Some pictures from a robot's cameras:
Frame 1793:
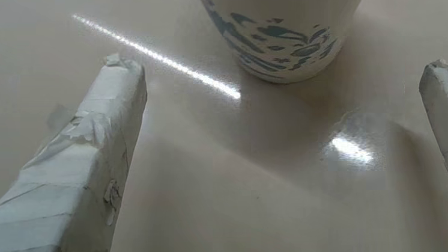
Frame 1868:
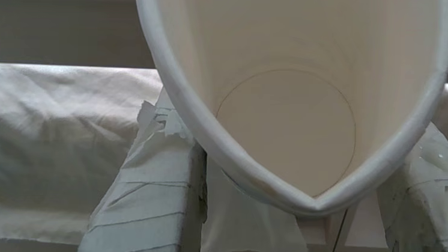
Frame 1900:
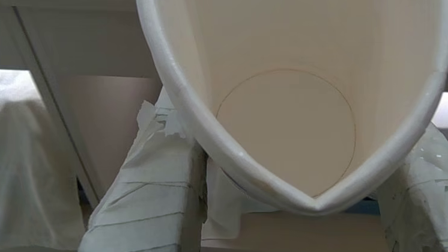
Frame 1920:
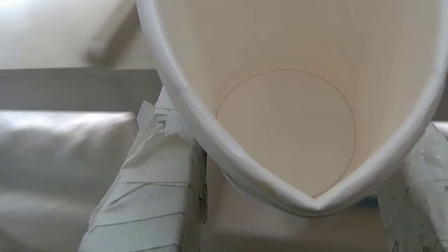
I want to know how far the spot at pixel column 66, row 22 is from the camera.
0.640 m
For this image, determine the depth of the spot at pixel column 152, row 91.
0.552 m
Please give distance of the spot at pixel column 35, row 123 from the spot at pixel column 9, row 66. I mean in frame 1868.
0.129 m
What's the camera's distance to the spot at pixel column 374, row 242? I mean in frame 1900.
0.714 m
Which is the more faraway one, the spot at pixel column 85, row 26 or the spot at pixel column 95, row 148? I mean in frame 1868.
The spot at pixel column 95, row 148
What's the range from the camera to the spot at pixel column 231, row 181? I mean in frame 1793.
0.154 m
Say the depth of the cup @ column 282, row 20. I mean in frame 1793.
0.101 m
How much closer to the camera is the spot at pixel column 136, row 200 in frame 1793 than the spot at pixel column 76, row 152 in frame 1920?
0.840 m
